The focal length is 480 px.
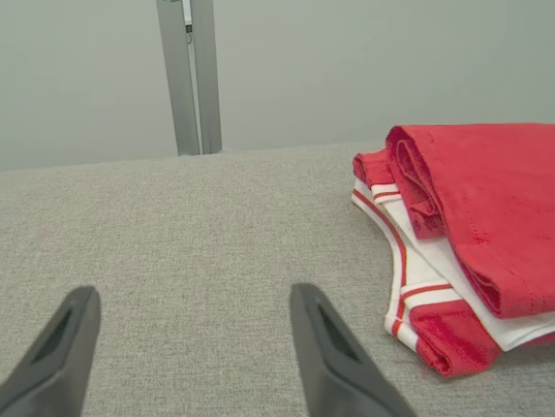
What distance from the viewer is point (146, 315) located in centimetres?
26.4

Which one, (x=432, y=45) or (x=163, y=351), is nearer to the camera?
(x=163, y=351)

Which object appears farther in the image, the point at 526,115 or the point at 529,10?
the point at 526,115

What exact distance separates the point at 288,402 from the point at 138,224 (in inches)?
7.26

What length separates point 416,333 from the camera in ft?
0.827

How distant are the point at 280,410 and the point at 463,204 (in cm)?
15.0

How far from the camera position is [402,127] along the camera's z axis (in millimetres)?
329

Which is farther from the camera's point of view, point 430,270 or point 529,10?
point 529,10

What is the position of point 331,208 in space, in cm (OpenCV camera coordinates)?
(3.8, 0.1, 36.9)

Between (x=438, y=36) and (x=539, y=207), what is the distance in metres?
0.526

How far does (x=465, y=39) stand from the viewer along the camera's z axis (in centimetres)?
74.8

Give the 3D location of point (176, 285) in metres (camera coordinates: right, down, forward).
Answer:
(-0.062, 0.047, 0.287)

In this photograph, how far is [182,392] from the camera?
223 mm

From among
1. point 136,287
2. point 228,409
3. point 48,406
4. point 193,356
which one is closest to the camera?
point 48,406

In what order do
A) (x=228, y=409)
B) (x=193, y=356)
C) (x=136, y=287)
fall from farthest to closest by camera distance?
(x=136, y=287), (x=193, y=356), (x=228, y=409)

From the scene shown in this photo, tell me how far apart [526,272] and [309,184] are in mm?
194

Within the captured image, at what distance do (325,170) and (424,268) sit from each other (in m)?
0.166

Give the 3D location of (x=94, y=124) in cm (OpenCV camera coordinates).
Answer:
(-29.1, -13.6, 74.0)

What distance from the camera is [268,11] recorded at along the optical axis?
697mm

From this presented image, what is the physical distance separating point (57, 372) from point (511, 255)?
23.4 centimetres

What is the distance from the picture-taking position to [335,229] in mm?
344

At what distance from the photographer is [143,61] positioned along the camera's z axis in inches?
27.82

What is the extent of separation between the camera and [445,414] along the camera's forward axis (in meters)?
0.225
